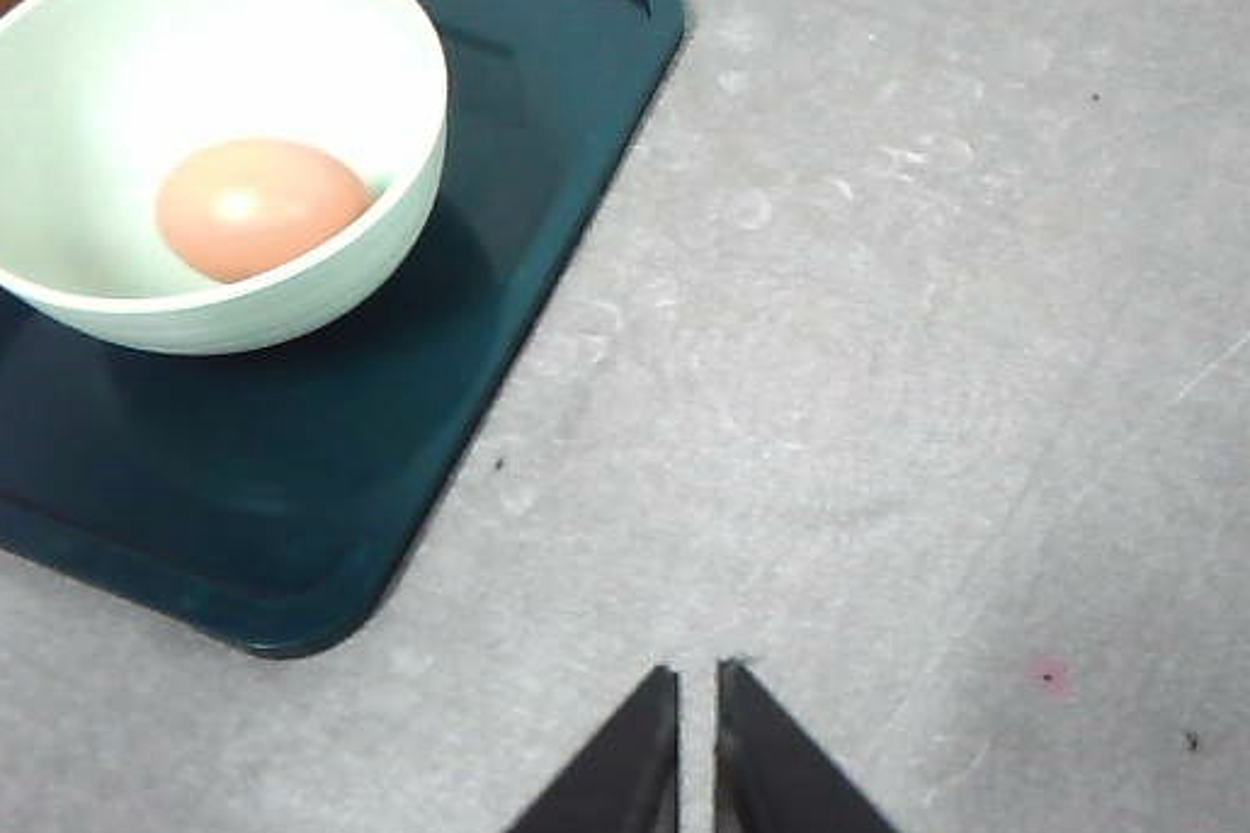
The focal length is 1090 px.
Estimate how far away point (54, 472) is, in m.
0.304
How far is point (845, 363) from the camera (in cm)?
32.8
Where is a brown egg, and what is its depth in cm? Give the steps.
Pixel: (263, 210)
Edges: (168, 243), (338, 159)
Apparent size = √((338 − 168)² + (243 − 159)²) = 190 px
Physical size ≈ 5.3 cm
Distance from the camera = focal length × physical size / apparent size = 1090 × 5.3 / 190 = 30.4 cm
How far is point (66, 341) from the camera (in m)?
0.326
